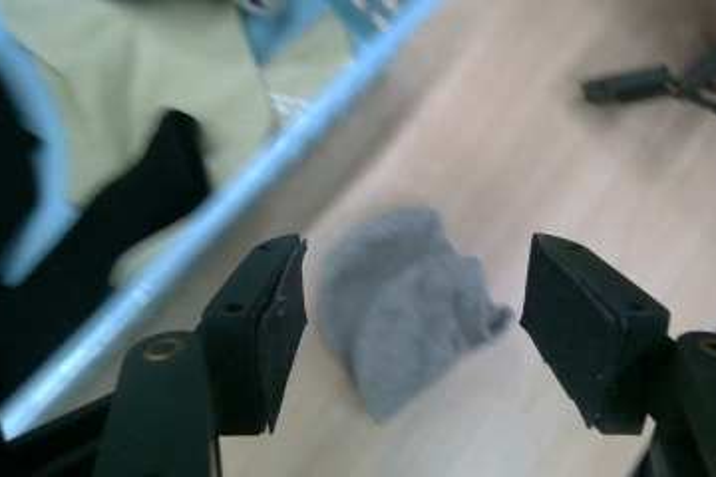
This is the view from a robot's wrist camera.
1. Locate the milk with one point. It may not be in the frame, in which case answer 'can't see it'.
can't see it
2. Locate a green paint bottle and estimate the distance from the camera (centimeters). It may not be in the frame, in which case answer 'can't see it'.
can't see it
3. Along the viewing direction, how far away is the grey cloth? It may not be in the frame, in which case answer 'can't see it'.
19.2 centimetres.
